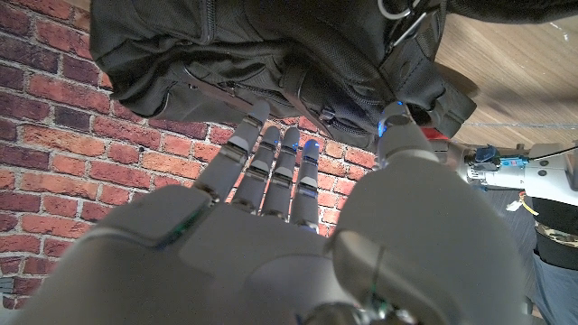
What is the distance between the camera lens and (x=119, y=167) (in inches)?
26.76

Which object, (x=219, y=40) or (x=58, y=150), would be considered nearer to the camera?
(x=219, y=40)

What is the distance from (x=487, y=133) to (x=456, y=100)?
0.322 meters

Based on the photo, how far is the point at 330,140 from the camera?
860mm

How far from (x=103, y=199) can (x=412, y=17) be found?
3.056 feet

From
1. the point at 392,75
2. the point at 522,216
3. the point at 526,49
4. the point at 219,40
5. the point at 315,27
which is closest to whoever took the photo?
the point at 315,27

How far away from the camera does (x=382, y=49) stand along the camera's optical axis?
15.5cm

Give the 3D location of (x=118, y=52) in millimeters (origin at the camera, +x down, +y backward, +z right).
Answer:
(-125, -232, -202)

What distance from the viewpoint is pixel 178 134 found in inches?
27.69

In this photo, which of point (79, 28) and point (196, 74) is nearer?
point (196, 74)

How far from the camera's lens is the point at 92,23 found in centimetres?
20.9

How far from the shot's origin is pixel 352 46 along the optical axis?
148mm

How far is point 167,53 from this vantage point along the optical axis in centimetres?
23.1

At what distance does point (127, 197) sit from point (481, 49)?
949 mm

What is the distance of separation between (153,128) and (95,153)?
19.2cm

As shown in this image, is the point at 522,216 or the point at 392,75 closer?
the point at 392,75

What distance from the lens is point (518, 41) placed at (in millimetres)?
216

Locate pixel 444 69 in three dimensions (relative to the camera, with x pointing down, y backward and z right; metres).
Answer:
(-0.141, -0.304, 0.230)

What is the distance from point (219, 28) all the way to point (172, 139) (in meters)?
0.632

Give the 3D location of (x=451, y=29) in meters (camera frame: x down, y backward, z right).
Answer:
(-0.146, -0.226, 0.179)

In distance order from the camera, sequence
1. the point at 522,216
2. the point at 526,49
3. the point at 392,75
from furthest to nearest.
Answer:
the point at 522,216 → the point at 526,49 → the point at 392,75

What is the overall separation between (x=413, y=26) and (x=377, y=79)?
0.118 feet

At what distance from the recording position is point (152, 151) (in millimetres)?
693
